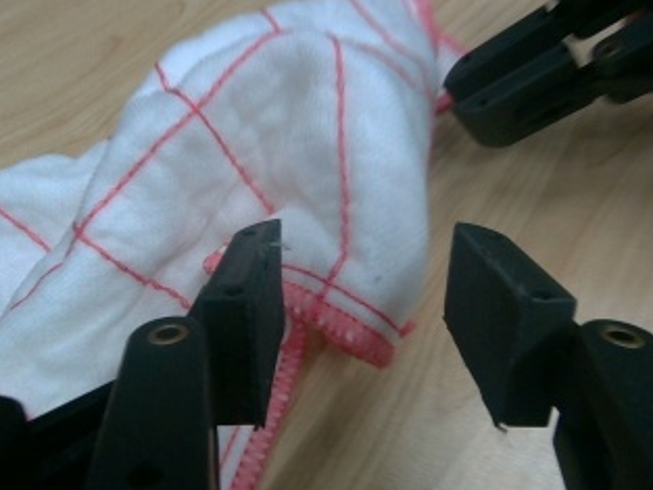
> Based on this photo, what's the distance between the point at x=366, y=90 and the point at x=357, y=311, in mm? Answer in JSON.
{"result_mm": 56}
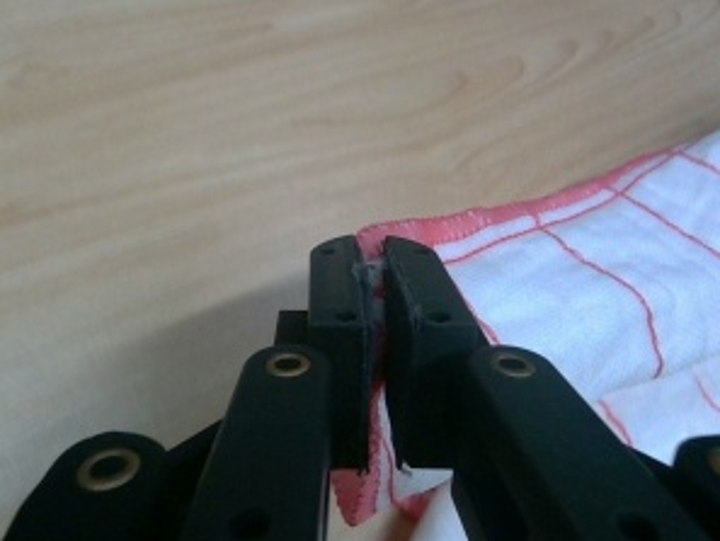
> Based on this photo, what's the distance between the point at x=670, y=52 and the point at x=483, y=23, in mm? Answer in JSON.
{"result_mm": 128}
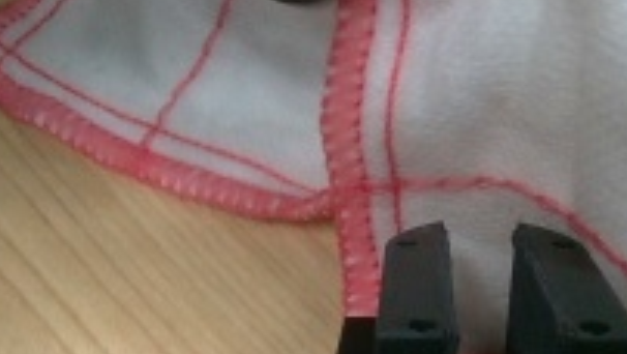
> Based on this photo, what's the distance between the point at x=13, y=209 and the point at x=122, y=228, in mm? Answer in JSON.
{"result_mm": 22}
